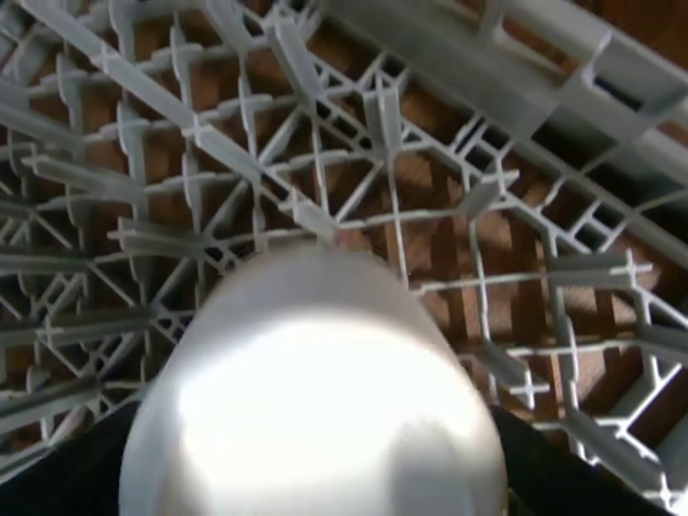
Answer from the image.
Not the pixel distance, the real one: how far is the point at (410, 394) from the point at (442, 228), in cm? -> 19.6 centimetres
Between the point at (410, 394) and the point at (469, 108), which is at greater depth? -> the point at (469, 108)
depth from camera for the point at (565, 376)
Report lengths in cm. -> 23.9 centimetres
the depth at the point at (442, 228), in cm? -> 26.2 centimetres
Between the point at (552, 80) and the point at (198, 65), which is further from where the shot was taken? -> the point at (198, 65)
